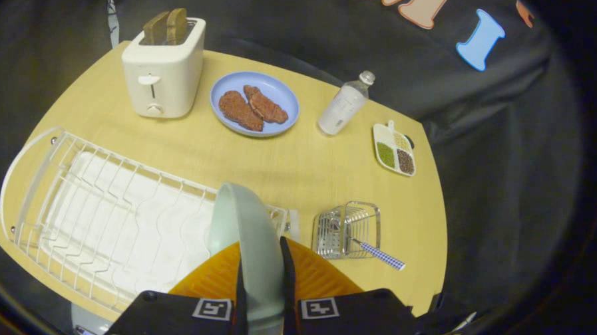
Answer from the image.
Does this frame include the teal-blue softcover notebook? no
In this picture, how far from the camera is the surface at [251, 97]? Its depth is about 18.2 inches.
Where in the image can you see a dish rack? [103, 223]
depth check: the surface at [138, 238] beyond the surface at [210, 54]? no
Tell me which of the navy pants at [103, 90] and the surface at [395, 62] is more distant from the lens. I don't see any navy pants in this image.
